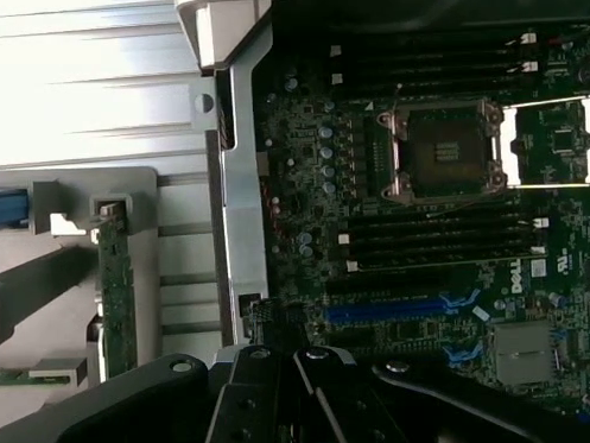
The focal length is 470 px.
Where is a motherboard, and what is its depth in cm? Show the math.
Location: (444, 171)
Endpoints: (443, 33), (443, 359)
Size in the image = 359 − 33 = 326 px
True size ≈ 24.7 cm
Distance from the camera = focal length × true size / size in the image = 470 × 24.7 / 326 = 35.6 cm
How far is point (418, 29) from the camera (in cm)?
34.2
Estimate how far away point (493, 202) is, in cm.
35.3
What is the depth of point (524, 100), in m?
0.353
